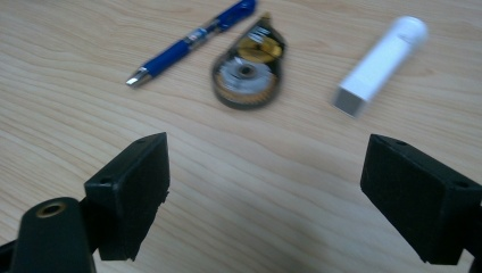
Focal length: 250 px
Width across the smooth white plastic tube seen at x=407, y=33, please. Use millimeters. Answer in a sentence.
The true width of the smooth white plastic tube seen at x=407, y=33 is 21 mm.
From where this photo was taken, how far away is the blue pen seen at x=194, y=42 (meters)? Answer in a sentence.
The distance between the lens and the blue pen seen at x=194, y=42 is 0.195 m.
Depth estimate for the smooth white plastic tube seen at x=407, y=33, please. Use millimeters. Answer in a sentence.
The camera sees the smooth white plastic tube seen at x=407, y=33 at a depth of 171 mm.
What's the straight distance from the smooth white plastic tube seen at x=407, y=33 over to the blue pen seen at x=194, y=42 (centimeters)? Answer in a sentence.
Measured in 3D, the distance from the smooth white plastic tube seen at x=407, y=33 to the blue pen seen at x=194, y=42 is 15.4 cm.
